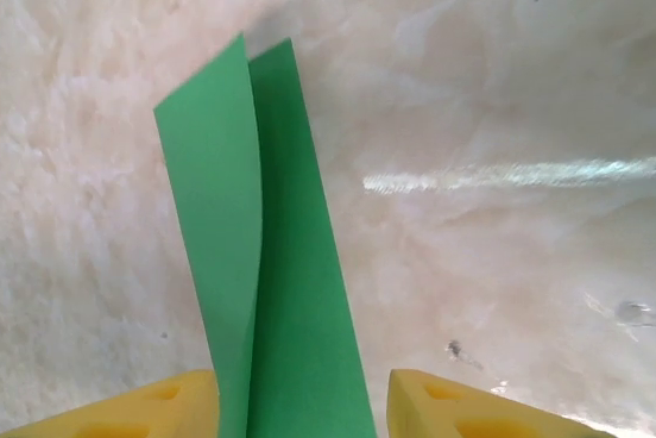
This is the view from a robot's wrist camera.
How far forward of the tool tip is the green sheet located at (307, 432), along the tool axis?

7.5 centimetres

